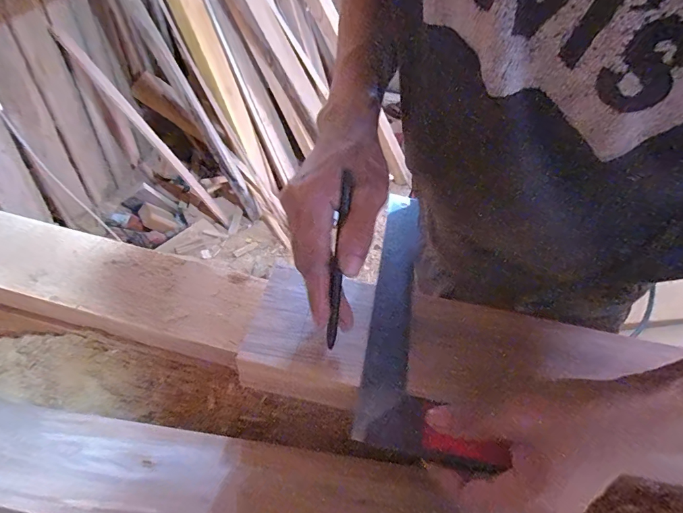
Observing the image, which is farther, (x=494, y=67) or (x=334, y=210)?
(x=334, y=210)

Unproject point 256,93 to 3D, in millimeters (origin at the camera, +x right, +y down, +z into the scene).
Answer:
(-390, -744, 1781)

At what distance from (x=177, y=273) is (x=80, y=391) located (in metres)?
0.169

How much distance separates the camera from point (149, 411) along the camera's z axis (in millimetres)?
426

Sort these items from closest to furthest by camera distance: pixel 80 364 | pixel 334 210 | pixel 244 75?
pixel 334 210, pixel 80 364, pixel 244 75

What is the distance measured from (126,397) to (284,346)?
233mm

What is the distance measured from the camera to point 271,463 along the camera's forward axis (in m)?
0.344

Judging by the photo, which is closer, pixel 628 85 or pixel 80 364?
pixel 628 85

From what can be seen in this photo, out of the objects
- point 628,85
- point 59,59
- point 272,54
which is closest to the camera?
point 628,85

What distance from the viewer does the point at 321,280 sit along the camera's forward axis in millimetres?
290

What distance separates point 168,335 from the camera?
44.4 cm

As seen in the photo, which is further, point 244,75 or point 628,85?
point 244,75

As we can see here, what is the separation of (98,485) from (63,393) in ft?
0.583

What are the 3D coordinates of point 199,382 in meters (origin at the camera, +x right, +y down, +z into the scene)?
(-0.160, 0.143, 0.439)

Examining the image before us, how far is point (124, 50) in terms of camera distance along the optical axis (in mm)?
1544

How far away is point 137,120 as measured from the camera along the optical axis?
1.640m

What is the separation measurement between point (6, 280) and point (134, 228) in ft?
3.948

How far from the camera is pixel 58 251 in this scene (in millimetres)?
502

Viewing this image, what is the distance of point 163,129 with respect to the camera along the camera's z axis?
5.681 feet

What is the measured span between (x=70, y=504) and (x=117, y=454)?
5.3 centimetres

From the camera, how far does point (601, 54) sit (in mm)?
179

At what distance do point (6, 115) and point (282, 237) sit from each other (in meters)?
0.995

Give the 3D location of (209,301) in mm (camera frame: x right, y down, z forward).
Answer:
(-162, 55, 474)
